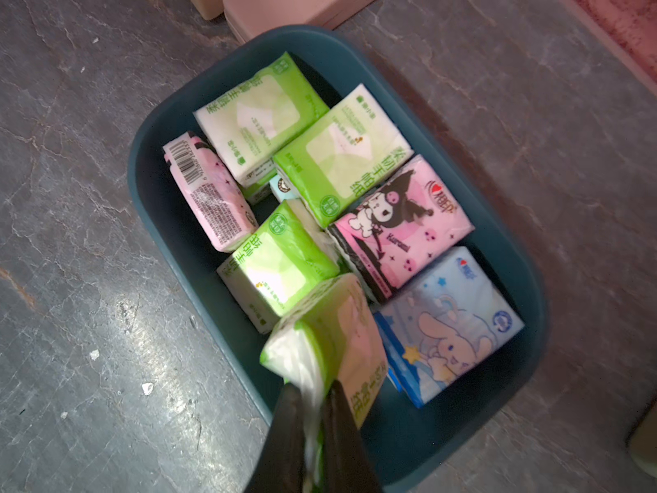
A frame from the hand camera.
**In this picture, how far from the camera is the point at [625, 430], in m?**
Approximately 0.215 metres.

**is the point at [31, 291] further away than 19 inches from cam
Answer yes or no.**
No.

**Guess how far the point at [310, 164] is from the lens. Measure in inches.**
Approximately 6.6 inches.

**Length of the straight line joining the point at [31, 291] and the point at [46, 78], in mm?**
Approximately 178 millimetres.

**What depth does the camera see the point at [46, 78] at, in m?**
Approximately 0.230 metres.

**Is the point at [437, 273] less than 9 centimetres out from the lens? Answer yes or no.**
No.

